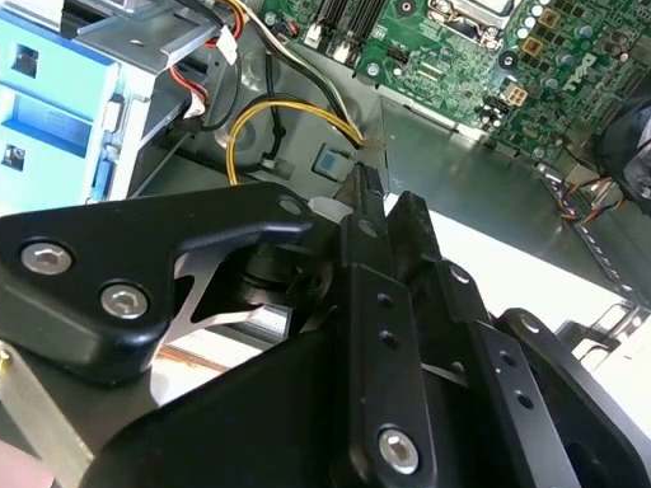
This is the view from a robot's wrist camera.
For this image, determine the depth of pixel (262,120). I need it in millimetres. Roughly 361 mm.
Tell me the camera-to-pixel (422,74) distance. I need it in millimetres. Roughly 329 mm.
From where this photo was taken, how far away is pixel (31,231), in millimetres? Roughly 75 mm.
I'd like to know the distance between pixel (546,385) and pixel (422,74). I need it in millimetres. Roughly 268 mm.
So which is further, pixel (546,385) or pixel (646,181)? Pixel (646,181).
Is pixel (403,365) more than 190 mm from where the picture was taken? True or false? False.
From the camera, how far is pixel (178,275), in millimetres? Roughly 88 mm.
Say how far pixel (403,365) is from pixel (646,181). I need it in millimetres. Roughly 236 mm.
